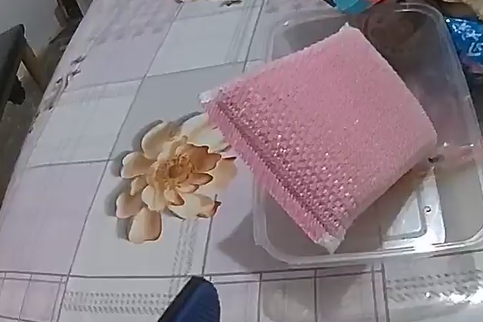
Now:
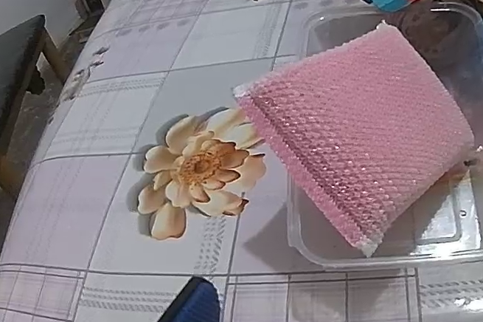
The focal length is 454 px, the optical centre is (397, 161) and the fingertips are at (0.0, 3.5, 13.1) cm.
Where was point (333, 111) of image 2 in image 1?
[295, 114]
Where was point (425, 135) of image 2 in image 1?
[386, 134]
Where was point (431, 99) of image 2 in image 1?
[392, 99]
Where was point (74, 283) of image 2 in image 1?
[57, 288]
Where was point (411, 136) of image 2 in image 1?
[373, 135]
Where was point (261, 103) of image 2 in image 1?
[225, 108]
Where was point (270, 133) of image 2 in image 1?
[234, 137]
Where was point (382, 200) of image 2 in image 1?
[343, 198]
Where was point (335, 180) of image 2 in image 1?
[297, 180]
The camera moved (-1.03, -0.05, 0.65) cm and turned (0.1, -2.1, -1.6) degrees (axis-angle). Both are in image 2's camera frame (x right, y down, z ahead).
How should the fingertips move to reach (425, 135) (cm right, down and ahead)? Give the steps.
Match in image 1: (386, 134)
Lens distortion: small
Without the rotation = (386, 134) rotated by (-0.1, 2.1, 1.6) degrees = (403, 135)
Parallax in x = 403 - 425 = -22 px
Pixels from centre = 403 - 397 = 6 px
Depth = (focal length · move right - pixels from centre · move ahead) / parallax = (454 · (-1.03) - 6 · 0.65) / (-22) = (-467.62 - 3.9) / (-22) = -471.52 / (-22) = 21.4 cm
Right of the camera = (x - centre x) · depth / focal length = (425 - 397) · 21.4 / 454 = 1.3 cm
Down from the camera = (y - centre y) · depth / focal length = (135 - 161) · 21.4 / 454 = -1.2 cm
From the fingertips = (right, down, depth) - fingertips = (1.3, -1.2, 21.4) - (0.0, 3.5, 13.1) = (1.3, -4.7, 8.3) cm
Between the fingers? no
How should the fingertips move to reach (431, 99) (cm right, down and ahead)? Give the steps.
Match in image 1: (392, 99)
Lens distortion: small
Without the rotation = (392, 99) rotated by (-0.1, 2.1, 1.6) degrees = (410, 100)
Parallax in x = 410 - 431 = -21 px
Pixels from centre = 410 - 397 = 13 px
Depth = (focal length · move right - pixels from centre · move ahead) / parallax = (454 · (-1.03) - 13 · 0.65) / (-21) = (-467.62 - 8.45) / (-21) = -476.07 / (-21) = 22.7 cm
Right of the camera = (x - centre x) · depth / focal length = (431 - 397) · 22.7 / 454 = 1.7 cm
Down from the camera = (y - centre y) · depth / focal length = (99 - 161) · 22.7 / 454 = -3.1 cm
From the fingertips = (right, down, depth) - fingertips = (1.7, -3.1, 22.7) - (0.0, 3.5, 13.1) = (1.7, -6.6, 9.6) cm
Between the fingers? no
